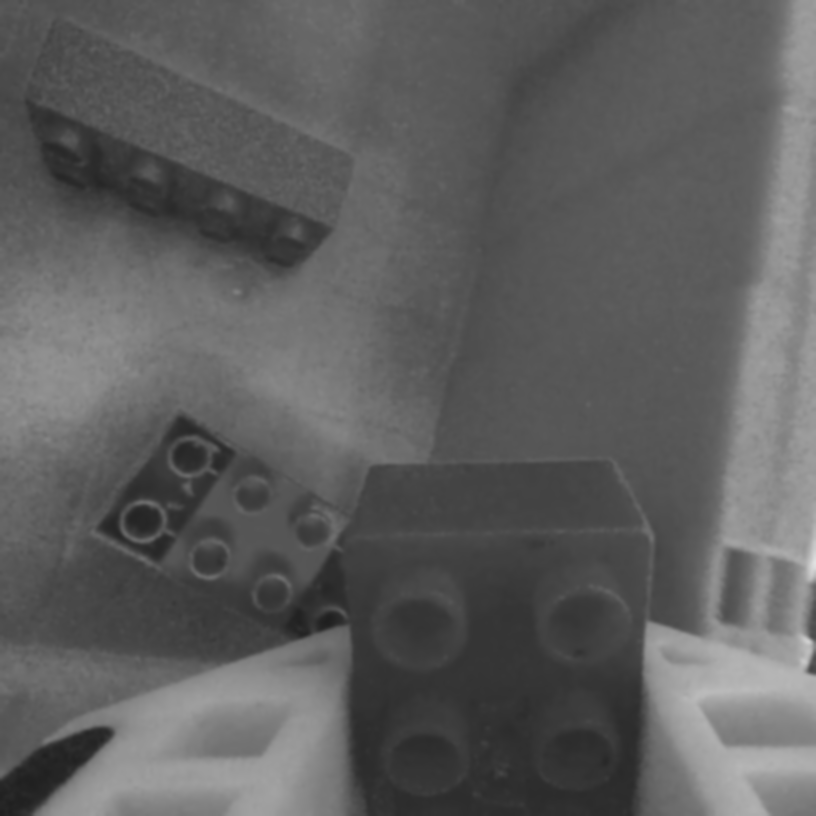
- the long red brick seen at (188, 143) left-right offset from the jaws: Left 6.5 cm
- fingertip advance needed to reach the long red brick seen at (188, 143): 8.2 cm
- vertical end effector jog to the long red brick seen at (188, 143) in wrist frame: Up 6.2 cm
